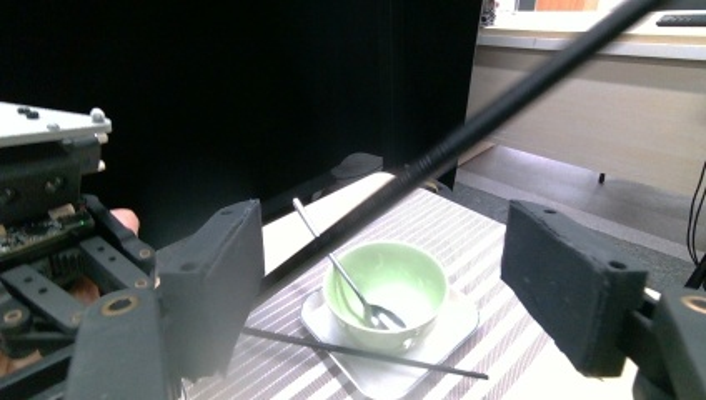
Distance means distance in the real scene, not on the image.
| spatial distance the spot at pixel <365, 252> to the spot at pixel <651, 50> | 126.3 cm |
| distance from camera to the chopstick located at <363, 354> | 34.6 cm |
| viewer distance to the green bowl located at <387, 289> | 40.6 cm |
